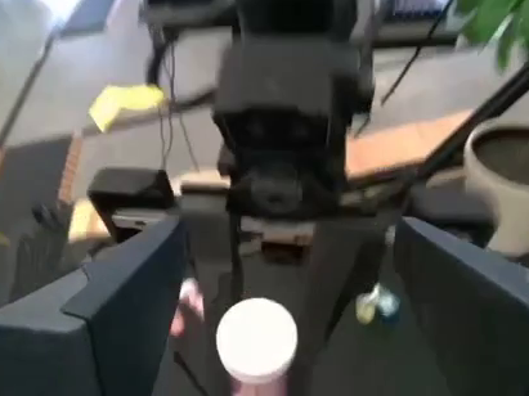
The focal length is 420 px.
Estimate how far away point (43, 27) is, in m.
4.047
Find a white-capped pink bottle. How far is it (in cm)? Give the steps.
Pixel: (258, 347)
Opposite edges: (216, 346), (296, 346)
Apparent span = 296 - 216 = 80 px
True span ≈ 2.5 cm
Depth = focal length × true span / apparent span = 420 × 2.5 / 80 = 13.1 cm
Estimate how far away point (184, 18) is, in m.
0.972
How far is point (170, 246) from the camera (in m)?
0.091
